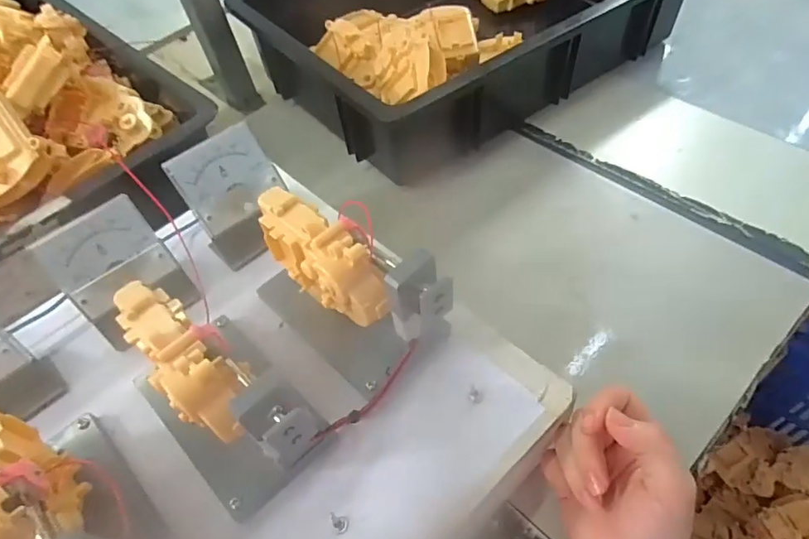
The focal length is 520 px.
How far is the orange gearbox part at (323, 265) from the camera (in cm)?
29.4
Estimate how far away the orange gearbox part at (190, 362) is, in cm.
26.3
